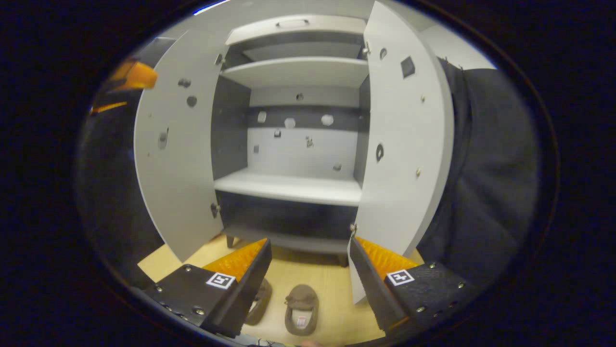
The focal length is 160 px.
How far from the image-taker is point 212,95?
0.355 meters

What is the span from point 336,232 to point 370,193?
269 mm

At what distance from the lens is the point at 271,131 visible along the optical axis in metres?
0.653

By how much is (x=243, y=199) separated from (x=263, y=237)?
26.4 centimetres

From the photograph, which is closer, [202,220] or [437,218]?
[202,220]

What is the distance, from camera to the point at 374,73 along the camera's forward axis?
0.929ft

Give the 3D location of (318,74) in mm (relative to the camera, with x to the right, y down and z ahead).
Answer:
(33, -400, 428)

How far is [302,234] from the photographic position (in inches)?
20.29

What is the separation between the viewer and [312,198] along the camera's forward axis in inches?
16.98

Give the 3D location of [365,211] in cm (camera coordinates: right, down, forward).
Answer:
(14.1, 9.9, 36.4)

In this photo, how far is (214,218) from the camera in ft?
1.472

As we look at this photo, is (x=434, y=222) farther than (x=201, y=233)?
Yes

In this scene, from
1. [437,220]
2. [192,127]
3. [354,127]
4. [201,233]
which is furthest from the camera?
[437,220]

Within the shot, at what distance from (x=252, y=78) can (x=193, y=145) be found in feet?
1.180

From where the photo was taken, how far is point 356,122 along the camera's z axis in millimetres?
600

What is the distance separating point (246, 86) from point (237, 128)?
0.231 meters

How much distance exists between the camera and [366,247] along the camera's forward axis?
0.397 ft
